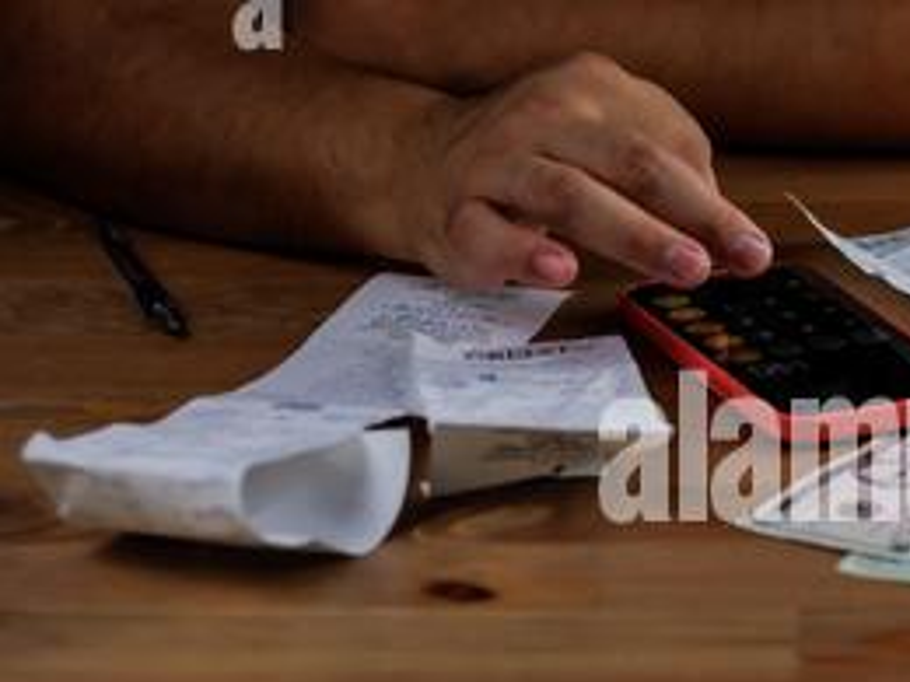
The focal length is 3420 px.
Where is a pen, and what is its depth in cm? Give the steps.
Location: (141, 281)
Edge pixels: (99, 222), (183, 337)
Size in the image = √((183 - 99)² + (337 - 222)²) = 142 px
Real size ≈ 6.0 cm
Depth = focal length · real size / size in the image = 3420 · 6.0 / 142 = 144.5 cm
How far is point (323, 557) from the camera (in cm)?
120.1
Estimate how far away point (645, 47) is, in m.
1.65
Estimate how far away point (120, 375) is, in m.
1.35
